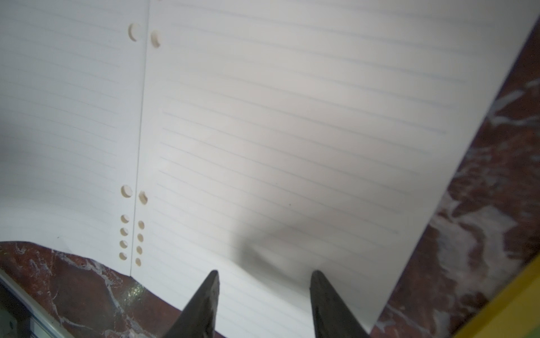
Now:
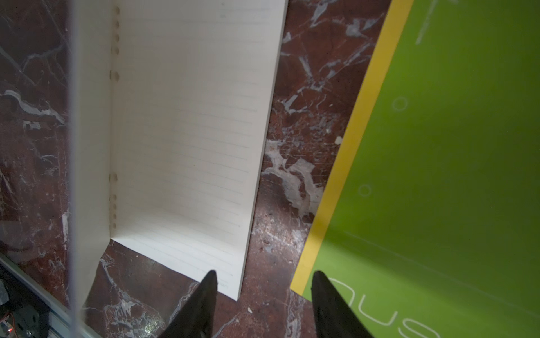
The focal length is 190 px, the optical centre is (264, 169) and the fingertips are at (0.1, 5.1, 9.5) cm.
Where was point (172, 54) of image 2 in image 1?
out of view
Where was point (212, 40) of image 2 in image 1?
out of view
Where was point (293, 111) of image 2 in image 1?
[503, 122]
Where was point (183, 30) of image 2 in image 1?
out of view
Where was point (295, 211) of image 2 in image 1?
[449, 285]
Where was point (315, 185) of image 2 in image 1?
[507, 254]
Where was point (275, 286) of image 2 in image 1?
out of view
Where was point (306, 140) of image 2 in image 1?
[513, 178]
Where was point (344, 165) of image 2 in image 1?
out of view
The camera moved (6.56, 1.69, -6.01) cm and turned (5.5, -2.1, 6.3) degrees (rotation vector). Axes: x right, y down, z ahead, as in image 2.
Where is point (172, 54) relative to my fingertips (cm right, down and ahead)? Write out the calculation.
In image 1: out of view, so can't triangulate
Depth ≈ 14.8 cm
Right of the camera ≈ -7.1 cm
Down from the camera ≈ -8.4 cm
From the fingertips = (right, down, depth) - fingertips = (-7.1, -8.4, 14.8) - (0.1, 5.1, 9.5) = (-7.2, -13.5, 5.3) cm
Between the fingers? no
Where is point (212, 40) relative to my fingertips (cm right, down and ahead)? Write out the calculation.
In image 1: out of view, so can't triangulate
Depth ≈ 13.6 cm
Right of the camera ≈ -3.7 cm
Down from the camera ≈ -8.6 cm
From the fingertips = (right, down, depth) - fingertips = (-3.7, -8.6, 13.6) - (0.1, 5.1, 9.5) = (-3.8, -13.7, 4.1) cm
Between the fingers? no
